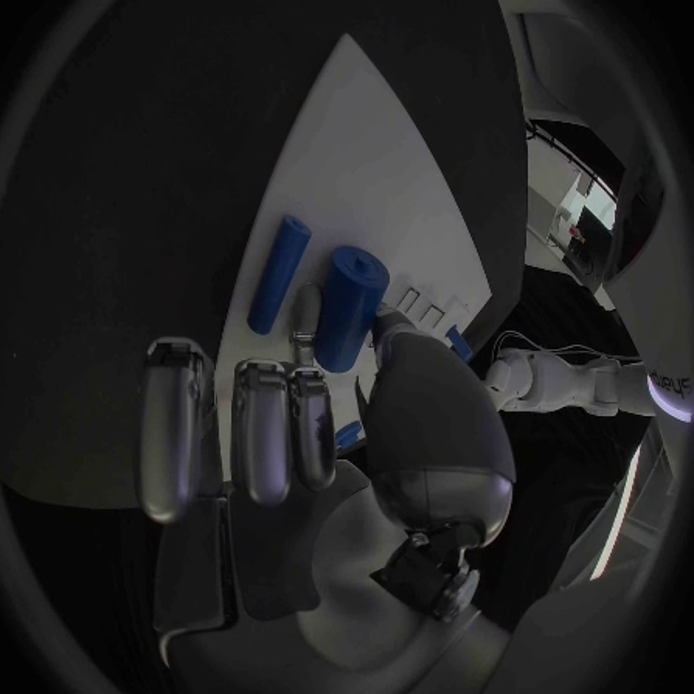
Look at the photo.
Operator: Along the viewing direction, how far away is the spot at column 499, row 159?
A) 13 centimetres
B) 39 centimetres
C) 19 centimetres
D) 27 centimetres
Robot: A) 13 centimetres
Operator: What distance separates the spot at column 364, row 308 from the thin blue rod at column 278, row 272? Roughly is fine.
Robot: 4 centimetres
Operator: If I'm looking through this camera, how far away is the fat blue cylinder at column 348, row 306?
A) 10 centimetres
B) 6 centimetres
Robot: A) 10 centimetres
Operator: Tell me how far into the scene the spot at column 390, row 205 sits, measured from the camera.
A) 11 centimetres
B) 23 centimetres
C) 5 centimetres
D) 49 centimetres
Robot: A) 11 centimetres
Operator: Guess how far the thin blue rod at column 278, row 272 is from the lens.
A) 2 centimetres
B) 18 centimetres
C) 9 centimetres
D) 4 centimetres
Robot: C) 9 centimetres
